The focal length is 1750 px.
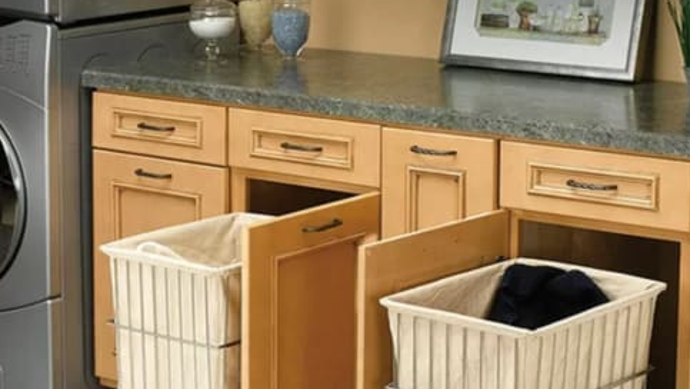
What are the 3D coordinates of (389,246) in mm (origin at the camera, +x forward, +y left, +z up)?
(3107, -79, -93)

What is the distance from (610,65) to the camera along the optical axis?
375 centimetres

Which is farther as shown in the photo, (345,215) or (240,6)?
(240,6)

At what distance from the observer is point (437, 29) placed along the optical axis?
411 cm

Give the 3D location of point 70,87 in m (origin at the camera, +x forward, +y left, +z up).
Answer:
(3.91, 0.61, 0.24)

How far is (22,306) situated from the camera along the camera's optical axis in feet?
13.1

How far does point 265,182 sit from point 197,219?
182 mm

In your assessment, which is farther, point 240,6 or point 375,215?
point 240,6

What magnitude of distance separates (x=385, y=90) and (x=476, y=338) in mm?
838

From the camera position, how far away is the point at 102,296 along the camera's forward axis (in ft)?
13.2

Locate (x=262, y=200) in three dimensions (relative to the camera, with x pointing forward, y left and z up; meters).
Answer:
(3.93, 0.19, -0.01)

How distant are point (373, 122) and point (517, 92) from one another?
13.1 inches

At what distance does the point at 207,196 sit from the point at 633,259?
0.93m

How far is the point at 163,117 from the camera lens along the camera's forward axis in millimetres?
3834

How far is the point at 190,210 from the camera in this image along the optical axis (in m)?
3.86

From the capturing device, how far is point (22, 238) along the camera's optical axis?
3.97 meters

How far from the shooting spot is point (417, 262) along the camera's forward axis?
3.18m

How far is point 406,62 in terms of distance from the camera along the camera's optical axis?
409 centimetres

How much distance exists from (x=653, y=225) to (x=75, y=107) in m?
1.42

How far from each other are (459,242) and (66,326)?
1151 millimetres
